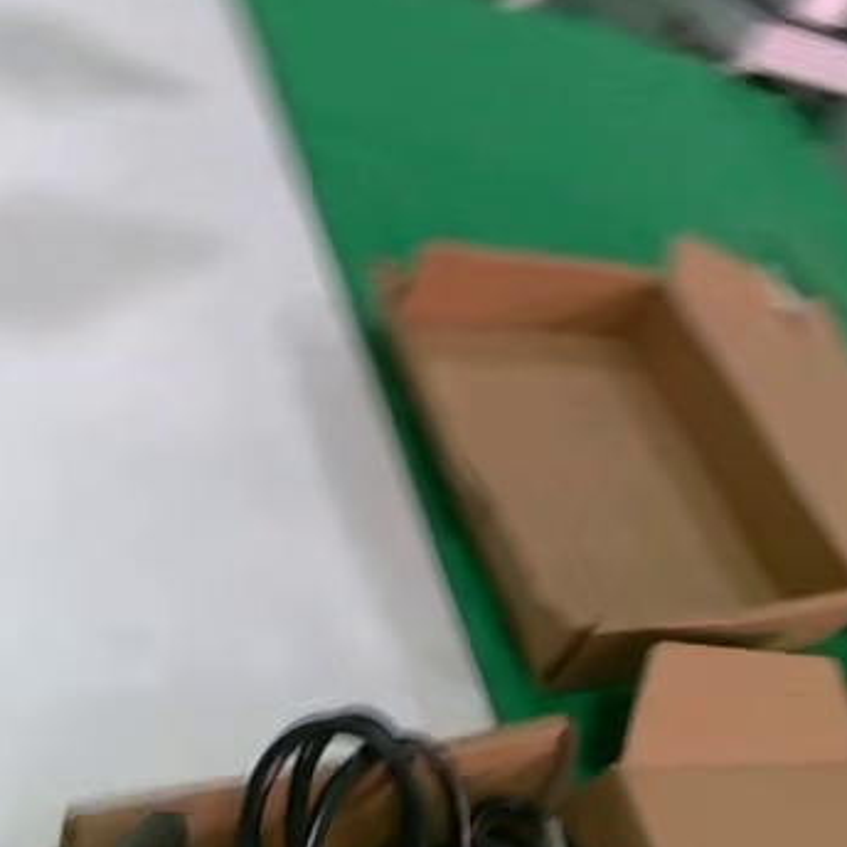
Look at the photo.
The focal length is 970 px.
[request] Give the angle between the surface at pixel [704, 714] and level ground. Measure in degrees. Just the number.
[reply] 29
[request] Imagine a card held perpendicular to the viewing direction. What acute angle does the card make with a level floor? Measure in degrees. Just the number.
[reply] 48
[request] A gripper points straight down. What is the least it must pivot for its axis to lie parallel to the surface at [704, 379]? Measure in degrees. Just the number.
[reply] 7
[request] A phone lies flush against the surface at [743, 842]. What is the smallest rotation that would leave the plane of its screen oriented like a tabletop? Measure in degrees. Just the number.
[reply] 11
